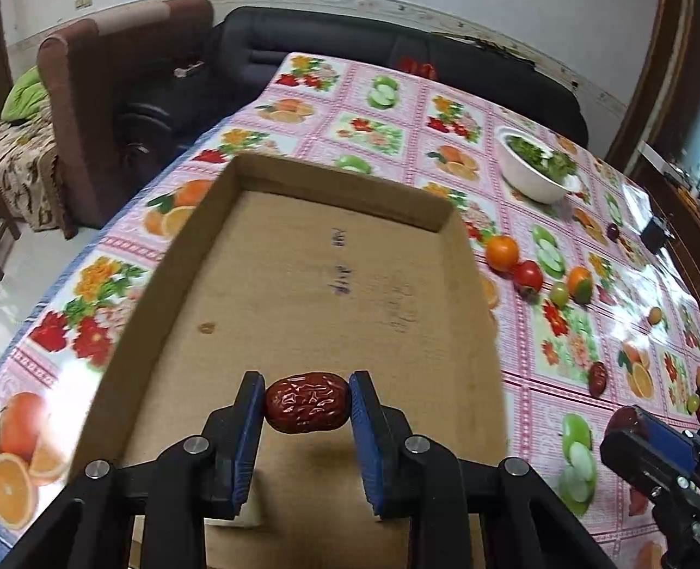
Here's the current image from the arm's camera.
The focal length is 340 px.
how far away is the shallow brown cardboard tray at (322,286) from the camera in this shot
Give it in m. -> about 0.237 m
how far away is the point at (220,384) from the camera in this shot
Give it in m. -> about 0.173 m
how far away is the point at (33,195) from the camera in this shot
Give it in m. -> about 0.975 m
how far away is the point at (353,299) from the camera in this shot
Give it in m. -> about 0.235 m
